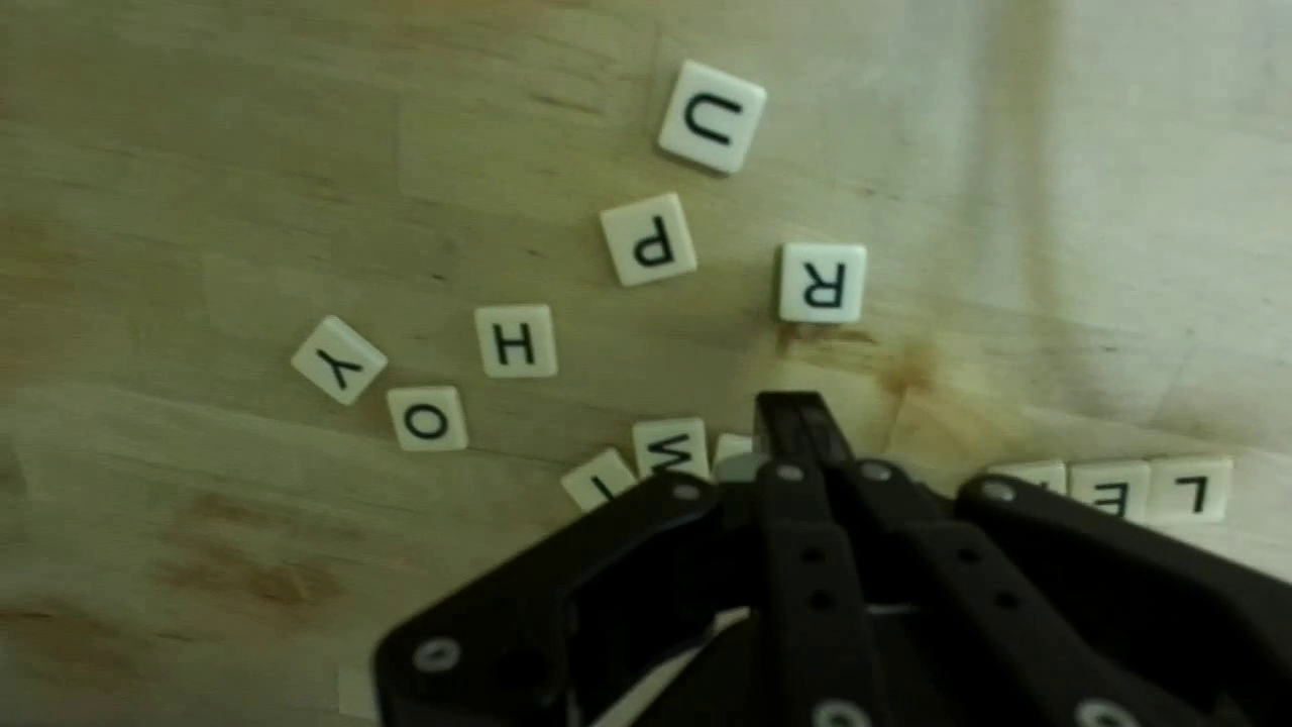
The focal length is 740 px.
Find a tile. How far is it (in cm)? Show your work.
Pixel: (715, 107)
Edge pixels: (695, 162), (728, 74)
Apparent size = √((728 − 695)² + (162 − 74)²) = 94 px
Physical size ≈ 1.9 cm
Distance from the camera = focal length × physical size / apparent size = 740 × 1.9 / 94 = 15.0 cm
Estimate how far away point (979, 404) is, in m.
0.186
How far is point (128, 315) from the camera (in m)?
0.197
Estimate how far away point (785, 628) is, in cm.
8.1
